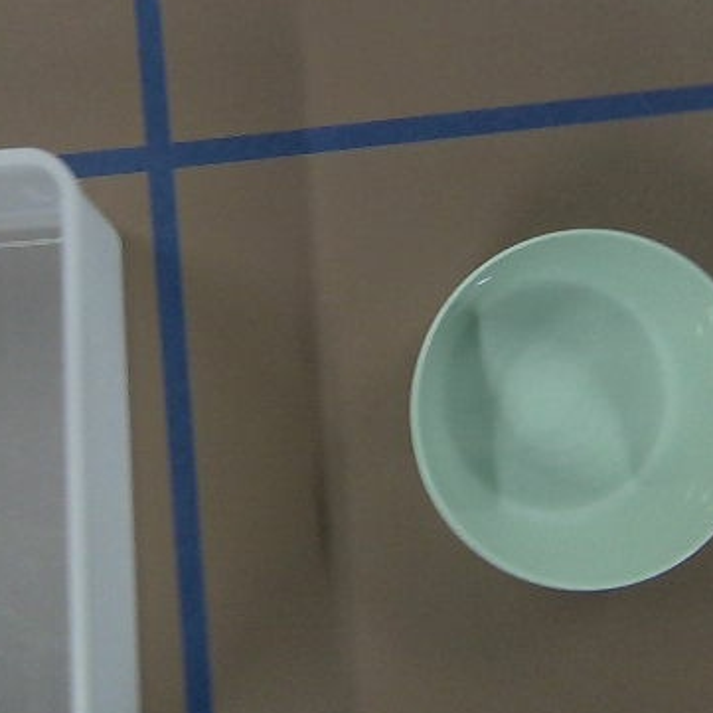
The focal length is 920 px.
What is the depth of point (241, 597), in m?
0.347
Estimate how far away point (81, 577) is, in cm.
24.7
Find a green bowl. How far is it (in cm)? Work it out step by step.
Pixel: (589, 376)
Edges: (587, 230), (587, 589)
Size in the image = 589 - 230 = 359 px
True size ≈ 12.6 cm
Distance from the camera = focal length · true size / size in the image = 920 · 12.6 / 359 = 32.3 cm
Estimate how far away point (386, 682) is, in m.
0.346
